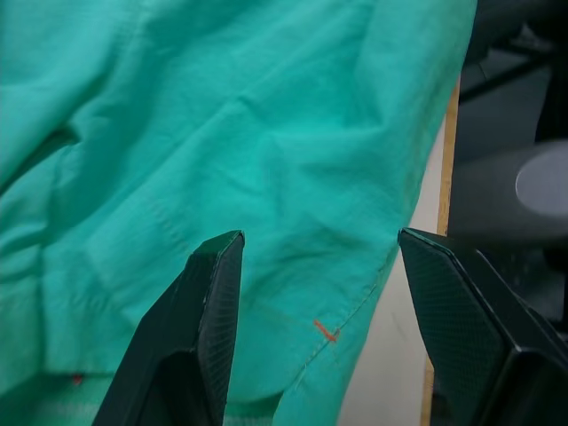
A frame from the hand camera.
Prompt: Estimate depth: the spot at pixel (203, 411).
Response: 0.064m

Prompt: Estimate depth: the spot at pixel (103, 228).
Response: 0.127m

Prompt: Estimate depth: the spot at pixel (74, 334).
Response: 0.119m

Prompt: Estimate depth: the spot at pixel (549, 196).
Response: 0.257m

